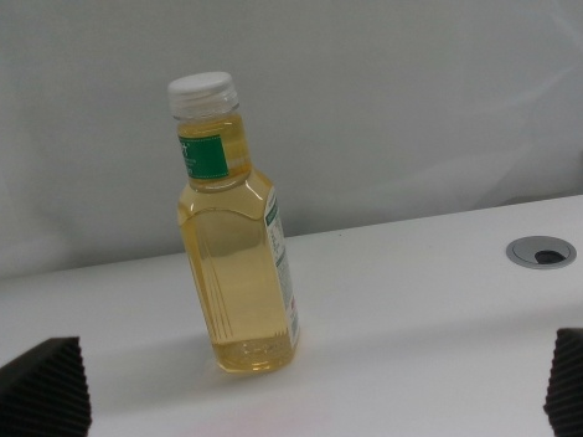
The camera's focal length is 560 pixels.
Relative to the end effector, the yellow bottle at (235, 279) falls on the left.
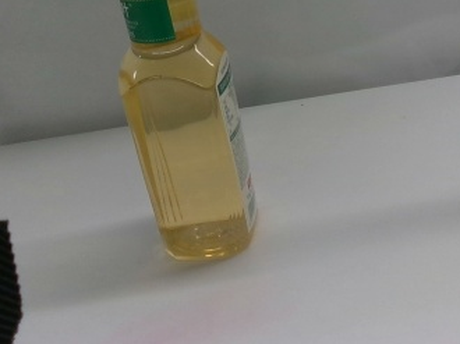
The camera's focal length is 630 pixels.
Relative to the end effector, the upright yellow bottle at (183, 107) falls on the left.
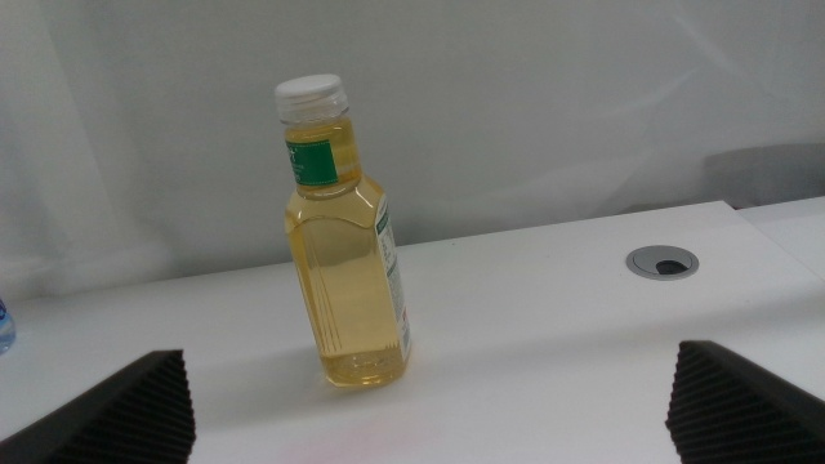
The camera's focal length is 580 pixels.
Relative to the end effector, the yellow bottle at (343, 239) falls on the left.
